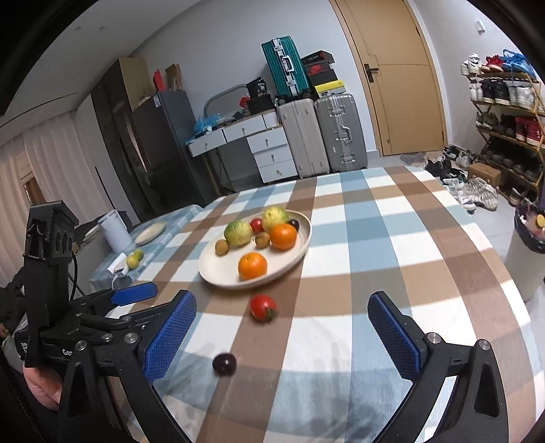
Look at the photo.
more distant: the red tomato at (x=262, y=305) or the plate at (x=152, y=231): plate
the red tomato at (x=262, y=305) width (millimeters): 30
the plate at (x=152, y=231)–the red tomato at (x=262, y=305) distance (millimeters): 950
